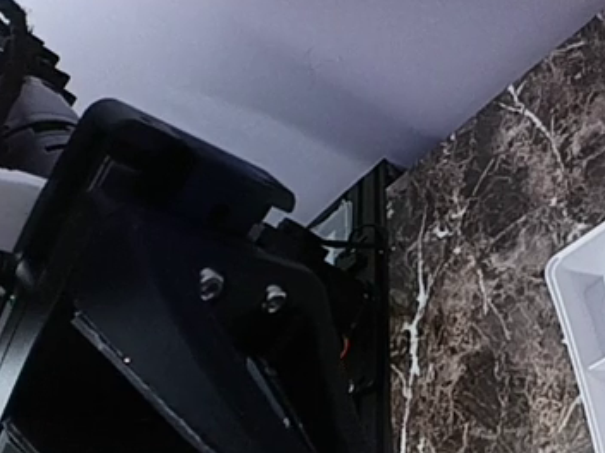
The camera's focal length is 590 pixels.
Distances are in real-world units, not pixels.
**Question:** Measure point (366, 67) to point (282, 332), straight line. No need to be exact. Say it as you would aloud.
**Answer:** Five hundred thirty-seven millimetres

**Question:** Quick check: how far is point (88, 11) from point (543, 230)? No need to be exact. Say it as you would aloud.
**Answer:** Five hundred nineteen millimetres

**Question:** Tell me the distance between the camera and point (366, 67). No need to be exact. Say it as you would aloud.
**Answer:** Six hundred thirty-one millimetres

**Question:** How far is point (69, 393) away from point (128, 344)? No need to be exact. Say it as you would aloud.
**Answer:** Thirty-five millimetres

